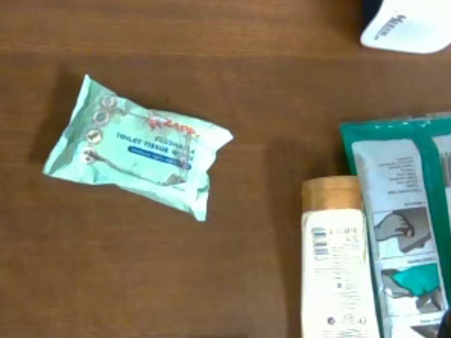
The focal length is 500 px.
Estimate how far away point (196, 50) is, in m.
0.436
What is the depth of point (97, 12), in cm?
42.5
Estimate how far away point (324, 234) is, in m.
0.382
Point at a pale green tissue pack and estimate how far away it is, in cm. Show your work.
Position in the image: (137, 147)
Edges: (69, 126), (207, 171)
Span in the image = √((207 − 69)² + (171 − 126)²) = 145 px
Physical span ≈ 11.1 cm
Depth = focal length × physical span ÷ span in the image = 500 × 11.1 ÷ 145 = 38.3 cm
